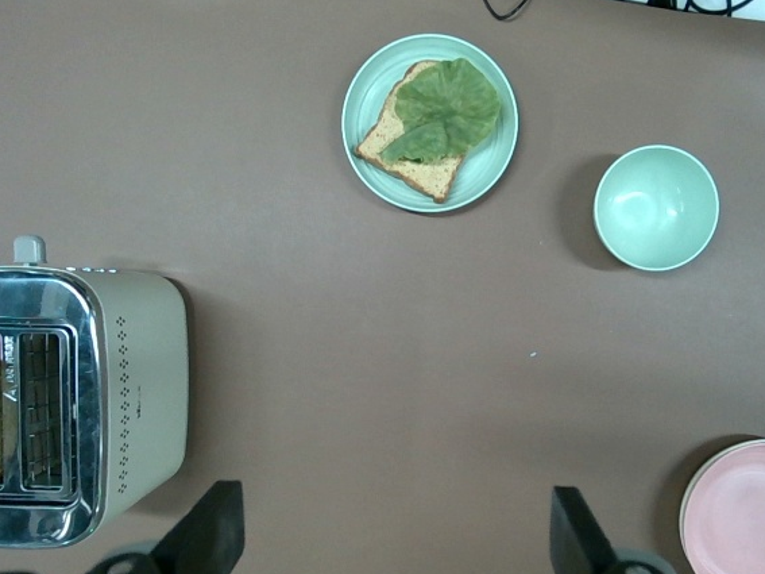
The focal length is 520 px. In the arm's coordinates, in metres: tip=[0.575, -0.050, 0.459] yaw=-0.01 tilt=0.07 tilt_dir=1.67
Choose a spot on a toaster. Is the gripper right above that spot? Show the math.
Toaster: pixel (91, 407)
Where the gripper would land: (426, 363)
Error right in the picture: about -0.292 m
Error up in the picture: about -0.017 m
Picture right, in the arm's axes = (cos(yaw), sin(yaw)) = (cos(-0.01), sin(-0.01)) = (1.000, -0.010)
Picture up, in the arm's axes = (-sin(yaw), cos(yaw)) = (0.010, 1.000)
Move = error right * picture right + error up * picture up = -0.292 * (1.000, -0.010) + (-0.017) * (0.010, 1.000) = (-0.292, -0.014) m
Goal = tip + move = (0.575, -0.050) + (-0.292, -0.014) = (0.283, -0.064) m
Distance to move = sqrt((-0.292)^2 + (-0.014)^2) = 0.292 m
Lined up (within 0.02 m)? 0.292 >= 0.02, so no
